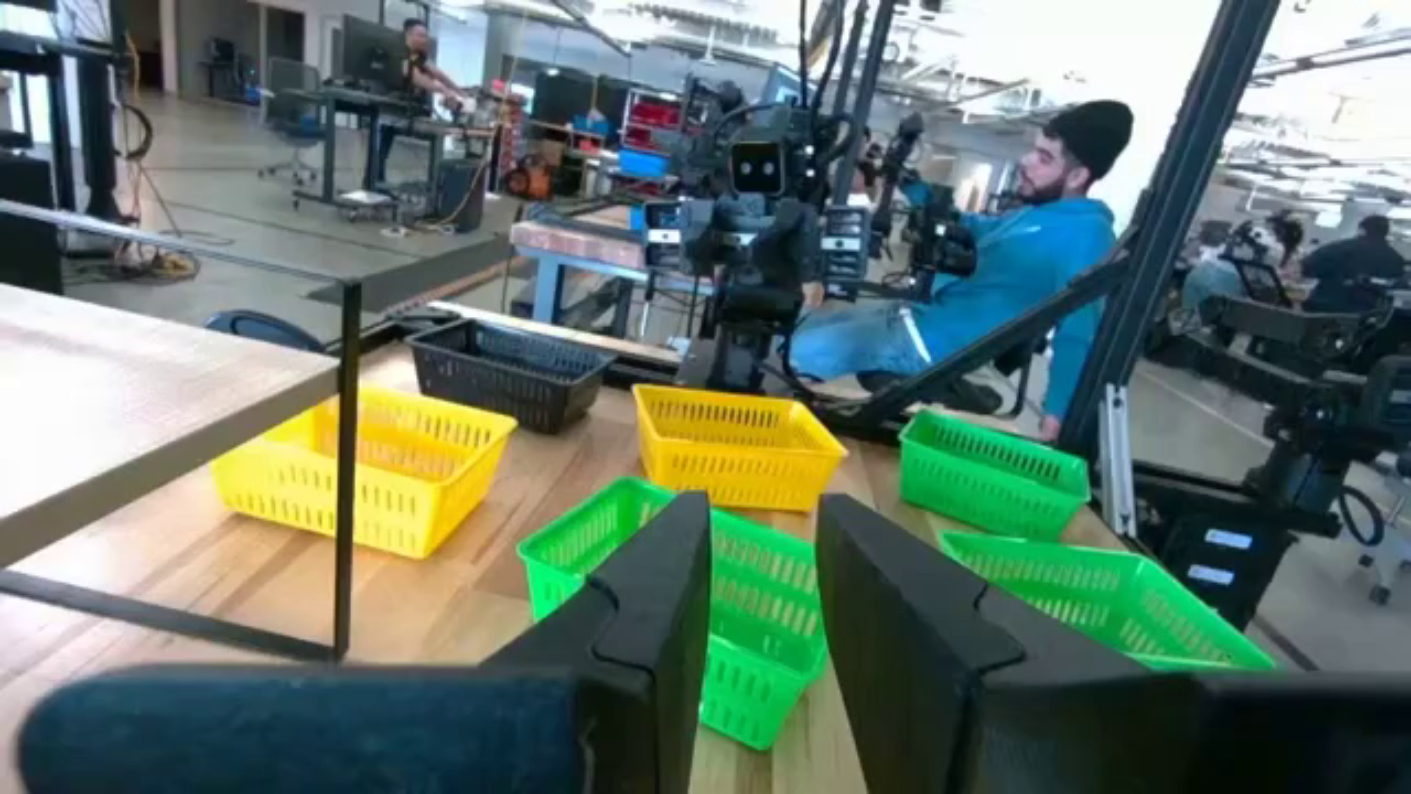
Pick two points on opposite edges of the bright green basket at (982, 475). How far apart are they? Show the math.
Real size ≈ 14.9 cm
Edges: (902, 453), (1080, 507)
Size in the image = √((1080 - 902)² + (507 - 453)²) = 186 px
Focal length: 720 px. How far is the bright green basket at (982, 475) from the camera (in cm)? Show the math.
Depth = focal length · real size / size in the image = 720 · 14.9 / 186 = 57.7 cm
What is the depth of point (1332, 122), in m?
3.031
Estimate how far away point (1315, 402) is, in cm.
74.0
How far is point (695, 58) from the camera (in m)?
3.490
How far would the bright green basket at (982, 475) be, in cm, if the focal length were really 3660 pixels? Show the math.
Depth = focal length · real size / size in the image = 3660 · 14.9 / 186 = 293.2 cm
